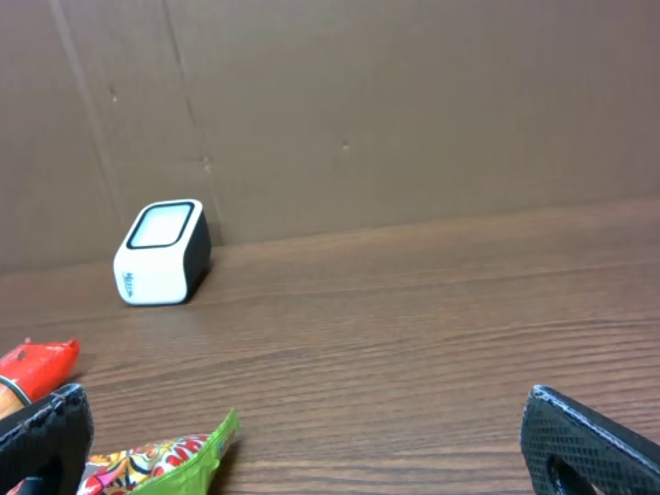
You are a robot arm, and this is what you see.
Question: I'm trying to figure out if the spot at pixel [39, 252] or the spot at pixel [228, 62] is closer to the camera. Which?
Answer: The spot at pixel [228, 62].

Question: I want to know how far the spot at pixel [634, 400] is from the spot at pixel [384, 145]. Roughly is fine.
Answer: 39 centimeters.

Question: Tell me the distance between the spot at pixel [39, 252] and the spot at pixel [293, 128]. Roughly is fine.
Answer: 44 centimeters.

